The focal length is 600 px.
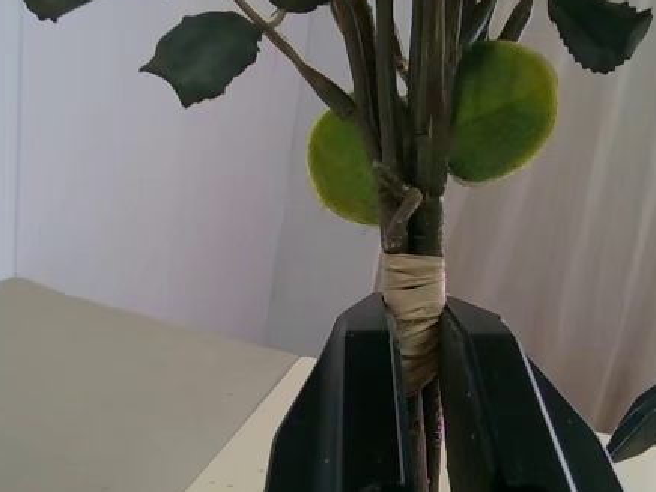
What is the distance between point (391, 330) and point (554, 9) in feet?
0.234

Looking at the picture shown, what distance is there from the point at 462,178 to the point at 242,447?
0.456 m

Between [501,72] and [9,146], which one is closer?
[501,72]

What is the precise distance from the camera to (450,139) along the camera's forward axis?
0.096m

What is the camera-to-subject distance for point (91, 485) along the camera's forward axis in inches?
16.88

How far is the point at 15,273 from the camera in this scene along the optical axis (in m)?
0.797

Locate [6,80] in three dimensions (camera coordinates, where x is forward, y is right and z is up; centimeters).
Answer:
(71.8, -37.9, 19.5)

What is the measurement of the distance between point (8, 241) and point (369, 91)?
31.13 inches

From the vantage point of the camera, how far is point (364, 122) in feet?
0.325

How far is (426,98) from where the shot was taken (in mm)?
94

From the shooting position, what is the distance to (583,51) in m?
0.114

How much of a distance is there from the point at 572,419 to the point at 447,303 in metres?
0.033

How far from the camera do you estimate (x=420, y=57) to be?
0.095m

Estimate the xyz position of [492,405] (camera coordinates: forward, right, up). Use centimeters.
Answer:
(6.7, 1.9, -1.8)

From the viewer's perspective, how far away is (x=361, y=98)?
0.100 m

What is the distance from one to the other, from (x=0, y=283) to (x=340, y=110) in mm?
801

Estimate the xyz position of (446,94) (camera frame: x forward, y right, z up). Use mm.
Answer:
(94, 19, 24)

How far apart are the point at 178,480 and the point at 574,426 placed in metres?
0.440

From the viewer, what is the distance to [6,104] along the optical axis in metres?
0.727
